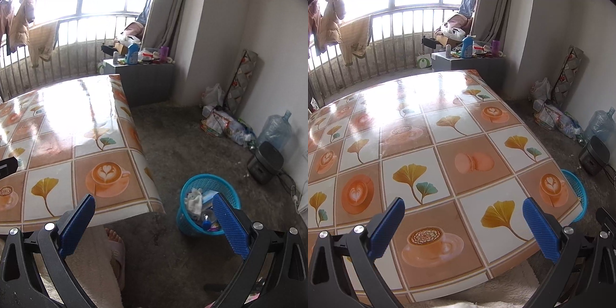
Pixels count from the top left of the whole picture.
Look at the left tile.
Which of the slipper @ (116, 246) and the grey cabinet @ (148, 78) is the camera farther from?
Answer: The grey cabinet is farther.
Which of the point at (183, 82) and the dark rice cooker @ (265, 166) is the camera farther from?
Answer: The point at (183, 82) is farther.
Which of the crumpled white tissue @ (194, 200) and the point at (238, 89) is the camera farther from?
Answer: The point at (238, 89) is farther.
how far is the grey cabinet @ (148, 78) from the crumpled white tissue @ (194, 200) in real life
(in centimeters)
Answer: Close to 104.3 cm.
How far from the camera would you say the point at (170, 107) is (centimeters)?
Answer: That's 134.1 cm.
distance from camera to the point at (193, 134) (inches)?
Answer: About 43.0 in from the camera.
